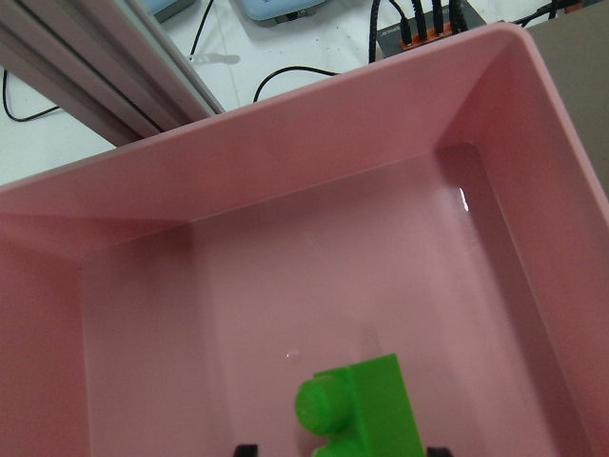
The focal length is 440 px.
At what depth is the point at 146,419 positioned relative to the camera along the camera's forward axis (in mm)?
292

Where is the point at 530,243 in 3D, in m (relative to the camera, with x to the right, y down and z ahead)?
(0.128, 0.009, 0.250)

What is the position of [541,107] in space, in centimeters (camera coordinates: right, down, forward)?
(10.6, -5.4, 19.6)

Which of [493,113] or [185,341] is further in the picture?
[185,341]

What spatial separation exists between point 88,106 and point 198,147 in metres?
0.061

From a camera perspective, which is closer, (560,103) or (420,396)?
(560,103)

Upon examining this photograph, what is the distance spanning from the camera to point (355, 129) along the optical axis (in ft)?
0.839

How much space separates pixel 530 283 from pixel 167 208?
236mm

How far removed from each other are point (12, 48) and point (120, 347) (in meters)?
0.202

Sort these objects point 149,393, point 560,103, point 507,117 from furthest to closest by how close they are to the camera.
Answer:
1. point 149,393
2. point 507,117
3. point 560,103

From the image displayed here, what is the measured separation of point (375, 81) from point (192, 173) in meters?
0.120

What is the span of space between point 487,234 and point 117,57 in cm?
23.1

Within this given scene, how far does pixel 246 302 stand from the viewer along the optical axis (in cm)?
29.9

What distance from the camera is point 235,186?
0.289 m

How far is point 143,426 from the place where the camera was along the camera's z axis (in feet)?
0.954

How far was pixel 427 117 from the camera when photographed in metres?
0.259

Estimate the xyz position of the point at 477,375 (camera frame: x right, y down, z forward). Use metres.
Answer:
(0.100, 0.087, 0.257)

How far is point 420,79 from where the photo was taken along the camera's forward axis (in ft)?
0.736

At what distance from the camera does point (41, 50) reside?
0.628 ft

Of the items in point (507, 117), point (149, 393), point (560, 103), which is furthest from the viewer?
point (149, 393)

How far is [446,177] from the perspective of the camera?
0.292 meters

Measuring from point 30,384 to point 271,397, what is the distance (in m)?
0.147
